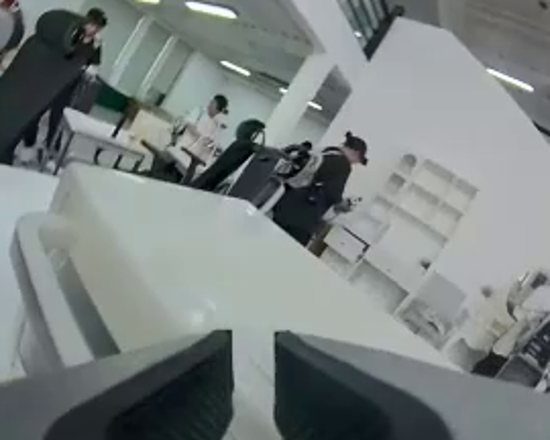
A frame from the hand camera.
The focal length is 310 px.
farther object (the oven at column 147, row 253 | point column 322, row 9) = point column 322, row 9
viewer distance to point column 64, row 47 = 2.7 ft
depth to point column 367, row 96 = 12.7 ft
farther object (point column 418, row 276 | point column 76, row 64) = point column 418, row 276
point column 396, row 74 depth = 12.1 ft
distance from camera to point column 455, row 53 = 10.8 ft
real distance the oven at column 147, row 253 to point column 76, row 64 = 3.6 ft
